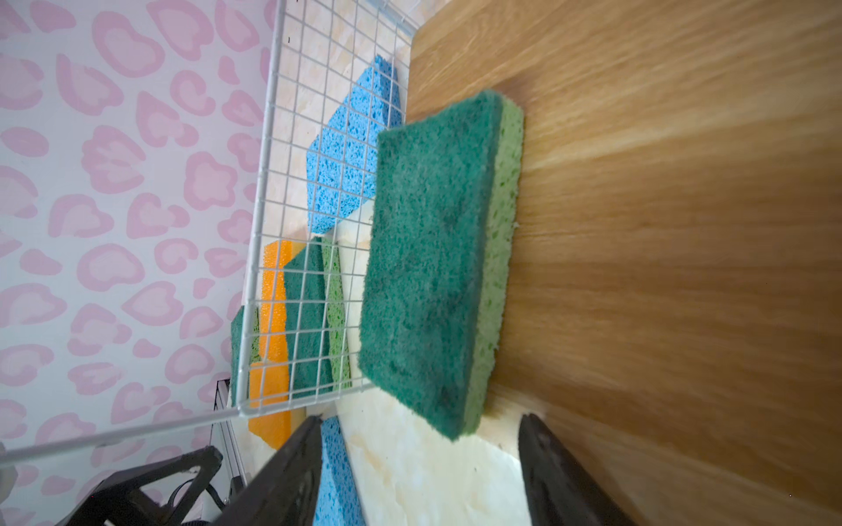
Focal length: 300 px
Operator: If the green sponge at pixel [448, 161] and the blue sponge at pixel [329, 170] swapped places, would the green sponge at pixel [448, 161] end up farther from the camera than it is now?
Robot: Yes
Operator: In a depth map where nearer surfaces are rendered brighter, which of the green sponge at pixel [448, 161] or the blue sponge at pixel [329, 170] would appear brighter?
Robot: The green sponge
Operator: If the gripper is at the image centre, which way, left or right, must it move in the image to get away from the lowest oak board at pixel [671, 342]?
Robot: Left
